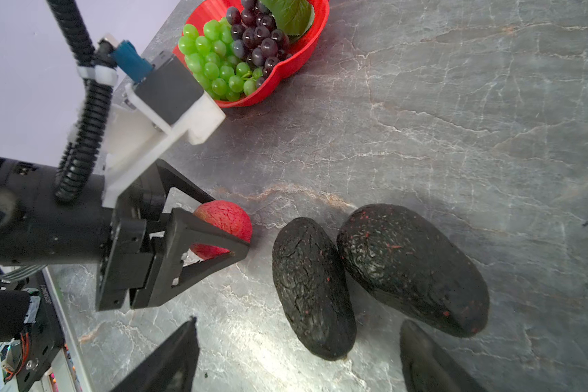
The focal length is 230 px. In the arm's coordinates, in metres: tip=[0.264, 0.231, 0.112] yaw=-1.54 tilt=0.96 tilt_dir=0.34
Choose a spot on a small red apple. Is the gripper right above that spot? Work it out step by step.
Small red apple: at (223, 213)
Spot straight below the gripper: (333, 327)
Gap right in the picture: about -0.092 m
Gap up in the picture: about 0.084 m
Picture right, in the arm's axes = (cos(yaw), sin(yaw)) = (cos(-1.54), sin(-1.54)) = (0.031, -1.000)
Picture up, in the arm's axes = (-sin(yaw), cos(yaw)) = (1.000, 0.031)
Move = gap right * picture right + gap up * picture up = -0.092 * (0.031, -1.000) + 0.084 * (1.000, 0.031) = (0.081, 0.095) m
New position = tip + move = (0.264, 0.231) + (0.081, 0.095) = (0.345, 0.326) m
Distance to move = sqrt(0.081^2 + 0.095^2) = 0.125 m
Lined up (within 0.02 m)? 0.125 >= 0.02, so no
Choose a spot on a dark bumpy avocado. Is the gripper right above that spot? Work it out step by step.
Dark bumpy avocado: at (404, 261)
Spot straight below the gripper: (333, 327)
Gap right in the picture: about 0.046 m
Gap up in the picture: about 0.032 m
Picture right, in the arm's axes = (cos(yaw), sin(yaw)) = (cos(-1.54), sin(-1.54)) = (0.031, -1.000)
Picture up, in the arm's axes = (-sin(yaw), cos(yaw)) = (1.000, 0.031)
Move = gap right * picture right + gap up * picture up = 0.046 * (0.031, -1.000) + 0.032 * (1.000, 0.031) = (0.033, -0.045) m
New position = tip + move = (0.264, 0.231) + (0.033, -0.045) = (0.297, 0.186) m
Distance to move = sqrt(0.033^2 + (-0.045)^2) = 0.056 m
Lined up (within 0.02 m)? 0.056 >= 0.02, so no
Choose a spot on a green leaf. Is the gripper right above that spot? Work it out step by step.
Green leaf: at (290, 19)
Spot straight below the gripper: (333, 327)
Gap right in the picture: about -0.031 m
Gap up in the picture: about 0.317 m
Picture right, in the arm's axes = (cos(yaw), sin(yaw)) = (cos(-1.54), sin(-1.54)) = (0.031, -1.000)
Picture up, in the arm's axes = (-sin(yaw), cos(yaw)) = (1.000, 0.031)
Move = gap right * picture right + gap up * picture up = -0.031 * (0.031, -1.000) + 0.317 * (1.000, 0.031) = (0.316, 0.041) m
New position = tip + move = (0.264, 0.231) + (0.316, 0.041) = (0.580, 0.272) m
Distance to move = sqrt(0.316^2 + 0.041^2) = 0.319 m
Lined up (within 0.02 m)? 0.319 >= 0.02, so no
